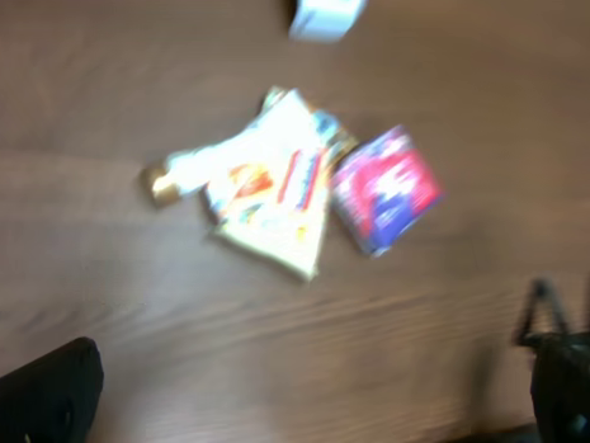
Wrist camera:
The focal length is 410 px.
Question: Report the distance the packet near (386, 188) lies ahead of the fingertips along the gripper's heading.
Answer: About 419mm

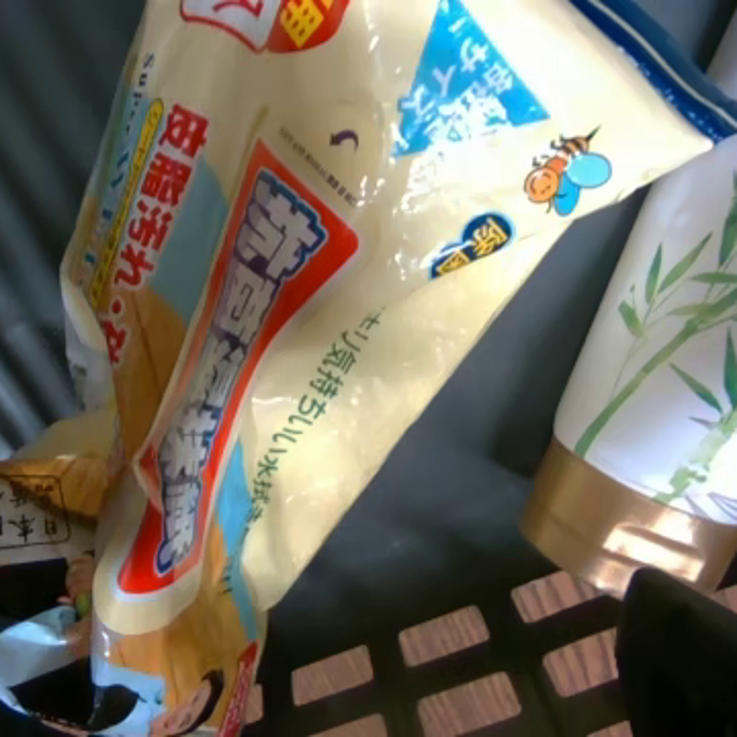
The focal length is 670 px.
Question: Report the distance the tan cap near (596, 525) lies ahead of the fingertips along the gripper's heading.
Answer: About 54mm

